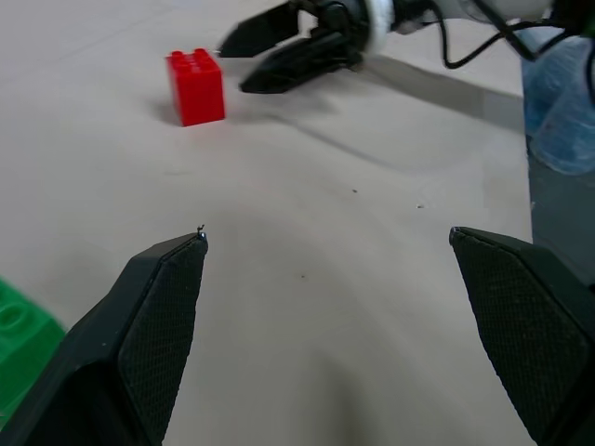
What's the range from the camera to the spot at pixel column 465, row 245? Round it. 10cm.
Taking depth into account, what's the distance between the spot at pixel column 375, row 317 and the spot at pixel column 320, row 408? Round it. 5cm.
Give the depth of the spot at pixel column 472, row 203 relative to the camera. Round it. 23cm.
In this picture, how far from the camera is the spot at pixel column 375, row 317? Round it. 16cm.
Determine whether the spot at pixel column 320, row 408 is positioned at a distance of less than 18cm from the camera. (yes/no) Yes.
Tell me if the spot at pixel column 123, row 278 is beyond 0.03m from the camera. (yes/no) Yes.
